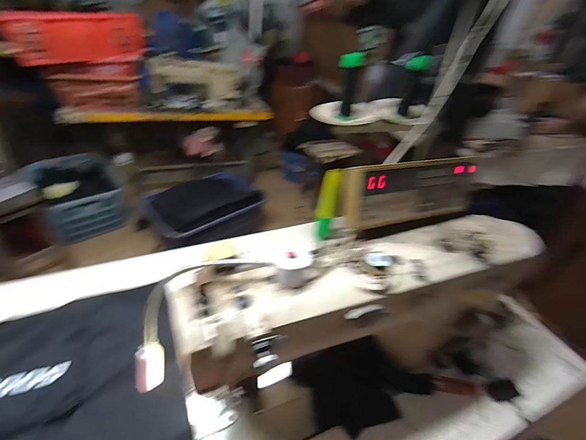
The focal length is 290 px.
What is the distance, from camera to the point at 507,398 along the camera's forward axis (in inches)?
18.48

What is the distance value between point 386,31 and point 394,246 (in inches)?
82.76

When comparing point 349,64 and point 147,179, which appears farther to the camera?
point 147,179

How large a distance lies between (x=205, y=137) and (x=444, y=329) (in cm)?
147.6

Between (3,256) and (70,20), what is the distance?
100.9cm

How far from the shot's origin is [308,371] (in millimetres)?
473

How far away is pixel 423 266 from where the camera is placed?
0.354 meters

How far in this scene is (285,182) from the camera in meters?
2.119

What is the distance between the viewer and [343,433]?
41.1 cm

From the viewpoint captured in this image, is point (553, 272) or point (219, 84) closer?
point (553, 272)

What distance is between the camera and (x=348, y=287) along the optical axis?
1.036ft

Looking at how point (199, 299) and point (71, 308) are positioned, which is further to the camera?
point (71, 308)

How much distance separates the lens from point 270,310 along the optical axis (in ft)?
0.917

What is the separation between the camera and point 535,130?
4.819 feet

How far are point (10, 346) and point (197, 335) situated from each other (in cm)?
40.2

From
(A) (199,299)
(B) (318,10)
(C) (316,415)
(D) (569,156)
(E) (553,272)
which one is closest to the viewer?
(A) (199,299)

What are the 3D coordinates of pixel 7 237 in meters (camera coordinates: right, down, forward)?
(-1.213, 0.074, 1.224)

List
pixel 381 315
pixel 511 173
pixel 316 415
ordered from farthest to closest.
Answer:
1. pixel 511 173
2. pixel 316 415
3. pixel 381 315

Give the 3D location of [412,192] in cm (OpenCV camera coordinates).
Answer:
(16.7, -3.8, 40.4)

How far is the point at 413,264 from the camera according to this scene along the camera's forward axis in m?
0.351

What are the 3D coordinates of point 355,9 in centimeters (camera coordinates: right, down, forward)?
(49.8, -167.2, 228.3)

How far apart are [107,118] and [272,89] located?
4.538ft

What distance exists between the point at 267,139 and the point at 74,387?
220.0 cm
